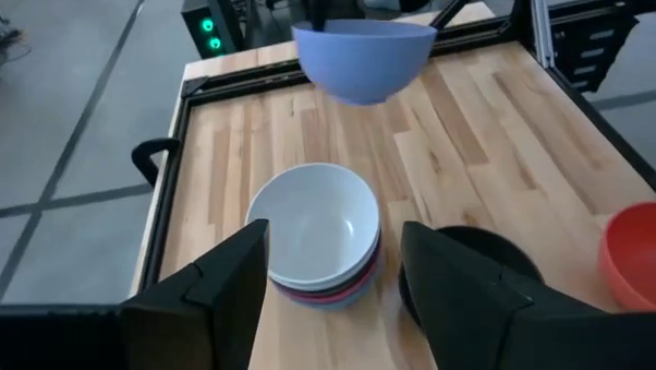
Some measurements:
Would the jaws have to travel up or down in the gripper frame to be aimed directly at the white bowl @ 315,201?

Down.

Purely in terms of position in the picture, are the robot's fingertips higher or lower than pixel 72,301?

Higher.

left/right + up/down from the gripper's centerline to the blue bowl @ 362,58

Right 3.8 centimeters; up 4.7 centimeters.

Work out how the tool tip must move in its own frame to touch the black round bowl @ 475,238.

Right 18.9 centimeters; down 15.9 centimeters; forward 27.8 centimeters.

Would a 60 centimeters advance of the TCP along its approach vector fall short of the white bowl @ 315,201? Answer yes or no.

No.

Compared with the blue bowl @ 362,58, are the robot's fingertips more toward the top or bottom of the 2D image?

Bottom.

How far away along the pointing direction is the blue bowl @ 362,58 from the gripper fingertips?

25.4 centimeters.

